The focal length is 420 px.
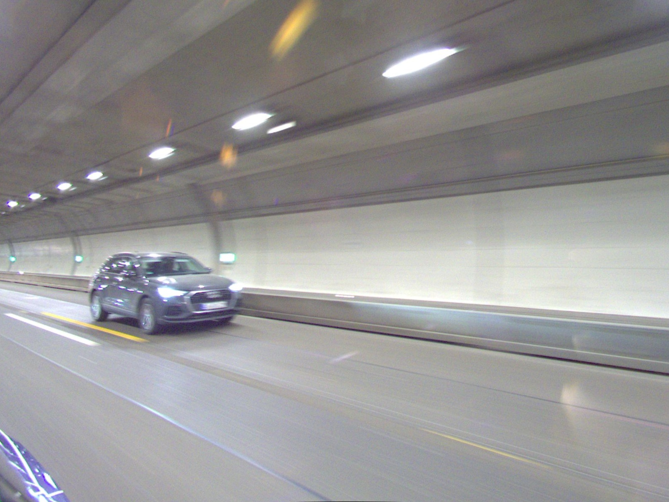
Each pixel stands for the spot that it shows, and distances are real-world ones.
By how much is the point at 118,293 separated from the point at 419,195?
8232 millimetres

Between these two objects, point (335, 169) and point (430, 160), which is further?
point (335, 169)

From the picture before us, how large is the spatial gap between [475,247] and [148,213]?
62.1 feet

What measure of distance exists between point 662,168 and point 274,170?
11588mm

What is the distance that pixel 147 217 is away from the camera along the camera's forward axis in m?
24.0

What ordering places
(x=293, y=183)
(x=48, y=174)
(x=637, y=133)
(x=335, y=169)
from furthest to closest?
(x=48, y=174)
(x=293, y=183)
(x=335, y=169)
(x=637, y=133)

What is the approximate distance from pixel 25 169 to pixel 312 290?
13.7m

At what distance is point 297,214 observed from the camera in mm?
16063

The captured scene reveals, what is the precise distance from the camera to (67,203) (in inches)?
1062

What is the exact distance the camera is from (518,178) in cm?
1035

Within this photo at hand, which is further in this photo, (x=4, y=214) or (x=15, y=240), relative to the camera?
(x=15, y=240)

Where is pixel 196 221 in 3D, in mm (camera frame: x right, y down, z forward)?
(-6805, -1390, 20934)

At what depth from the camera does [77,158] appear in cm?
1662

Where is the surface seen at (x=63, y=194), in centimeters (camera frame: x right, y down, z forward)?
(-1521, -311, 2411)

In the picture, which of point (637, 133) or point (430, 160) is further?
point (430, 160)

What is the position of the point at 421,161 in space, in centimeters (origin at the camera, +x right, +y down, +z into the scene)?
(249, -249, 1181)

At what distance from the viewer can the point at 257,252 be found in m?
18.1

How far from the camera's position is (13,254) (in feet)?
151

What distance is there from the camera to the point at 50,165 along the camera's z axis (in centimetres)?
1770

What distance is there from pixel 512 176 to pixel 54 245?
38632 millimetres

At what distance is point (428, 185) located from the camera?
39.6 feet

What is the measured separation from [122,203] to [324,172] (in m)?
16.1

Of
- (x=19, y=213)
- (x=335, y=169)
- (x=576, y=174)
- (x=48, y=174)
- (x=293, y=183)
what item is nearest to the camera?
(x=576, y=174)
